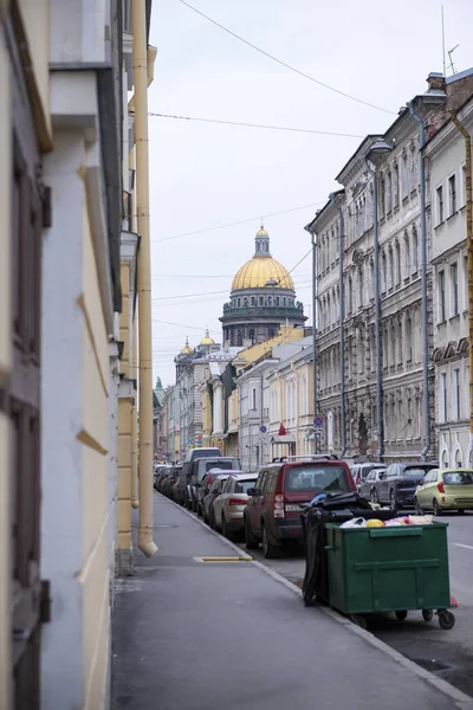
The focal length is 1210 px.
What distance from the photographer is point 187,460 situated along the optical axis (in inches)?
2124

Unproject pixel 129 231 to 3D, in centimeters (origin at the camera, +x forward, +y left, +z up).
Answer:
(1794, 159, 183)

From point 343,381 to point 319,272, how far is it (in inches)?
539

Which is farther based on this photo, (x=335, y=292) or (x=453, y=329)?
(x=335, y=292)

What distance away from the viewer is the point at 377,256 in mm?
60375

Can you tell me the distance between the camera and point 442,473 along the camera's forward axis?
36000 mm

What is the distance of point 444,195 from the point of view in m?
50.2

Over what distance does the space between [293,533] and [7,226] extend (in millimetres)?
19122

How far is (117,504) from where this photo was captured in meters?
17.2

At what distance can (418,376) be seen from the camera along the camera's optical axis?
54.3 m

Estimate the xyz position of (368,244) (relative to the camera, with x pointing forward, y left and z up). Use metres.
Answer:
(63.88, -6.97, 5.84)

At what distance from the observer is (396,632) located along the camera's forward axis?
40.9 ft

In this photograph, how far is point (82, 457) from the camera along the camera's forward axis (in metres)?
3.88

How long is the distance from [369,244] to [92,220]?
59.8 m

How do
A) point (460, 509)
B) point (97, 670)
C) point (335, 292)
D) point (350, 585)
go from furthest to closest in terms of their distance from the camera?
1. point (335, 292)
2. point (460, 509)
3. point (350, 585)
4. point (97, 670)

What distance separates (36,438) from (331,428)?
6844 cm

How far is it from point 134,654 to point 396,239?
4910 centimetres

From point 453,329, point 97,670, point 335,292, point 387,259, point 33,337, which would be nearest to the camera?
point 33,337

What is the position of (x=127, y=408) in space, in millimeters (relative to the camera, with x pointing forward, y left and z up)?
(18562, 1680, -826)

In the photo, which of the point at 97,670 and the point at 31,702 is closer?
the point at 31,702

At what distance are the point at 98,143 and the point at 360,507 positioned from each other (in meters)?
10.1

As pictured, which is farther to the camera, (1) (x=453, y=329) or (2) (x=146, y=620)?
(1) (x=453, y=329)

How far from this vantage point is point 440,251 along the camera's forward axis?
5022cm
